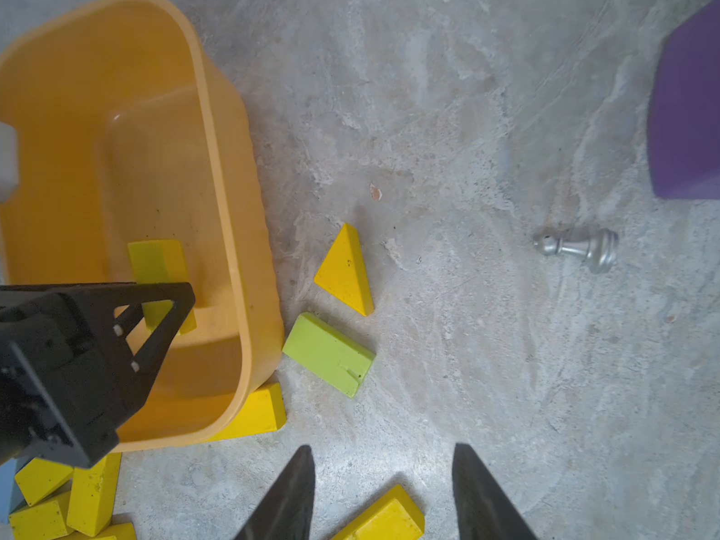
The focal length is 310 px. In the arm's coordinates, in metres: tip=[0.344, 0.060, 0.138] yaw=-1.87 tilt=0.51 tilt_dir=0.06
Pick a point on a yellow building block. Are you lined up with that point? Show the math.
Yellow building block: at (39, 522)
Going straight down, the gripper lands at: (420, 361)
Error right in the image ~ -0.330 m
Error up in the image ~ -0.146 m
Image right, in the arm's axes = (cos(yaw), sin(yaw)) = (cos(-1.87), sin(-1.87)) = (-0.295, -0.956)
Image up, in the arm's axes = (-sin(yaw), cos(yaw)) = (0.956, -0.295)
Move = error right * image right + error up * image up = -0.330 * (-0.295, -0.956) + (-0.146) * (0.956, -0.295) = (-0.042, 0.359) m
New position = tip + move = (0.344, 0.060) + (-0.042, 0.359) = (0.302, 0.419) m
Length of the move = sqrt((-0.042)**2 + 0.359**2) = 0.361 m
Lined up (within 0.02 m)? 0.361 >= 0.02, so no
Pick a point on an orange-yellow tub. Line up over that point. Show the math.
Orange-yellow tub: at (127, 115)
Going straight down, the gripper lands at: (420, 361)
Error right in the image ~ -0.233 m
Error up in the image ~ 0.175 m
Image right, in the arm's axes = (cos(yaw), sin(yaw)) = (cos(-1.87), sin(-1.87)) = (-0.295, -0.956)
Image up, in the arm's axes = (-sin(yaw), cos(yaw)) = (0.956, -0.295)
Move = error right * image right + error up * image up = -0.233 * (-0.295, -0.956) + 0.175 * (0.956, -0.295) = (0.236, 0.171) m
New position = tip + move = (0.344, 0.060) + (0.236, 0.171) = (0.580, 0.231) m
Length of the move = sqrt(0.236**2 + 0.171**2) = 0.291 m
Lined up to begin with (within 0.02 m)? 0.291 >= 0.02, so no
